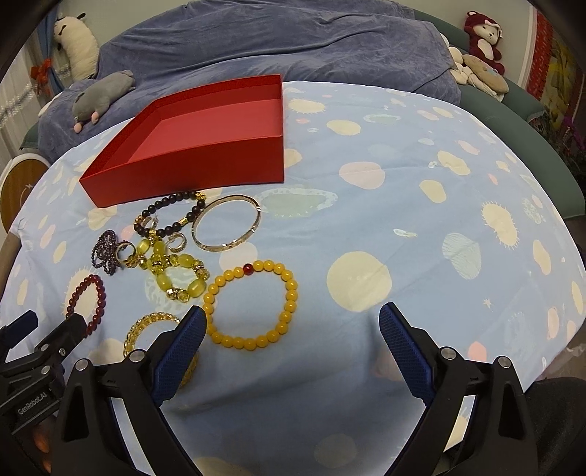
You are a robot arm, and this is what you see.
In camera coordinates, pixel x=431, y=373 has a depth of 60 mm.
The vector from pixel x=325, y=120 to pixel x=250, y=115 has a length of 113 mm.
The camera sees pixel x=159, y=244 at a depth of 160 mm.
The depth at pixel x=403, y=353 is 84 mm.
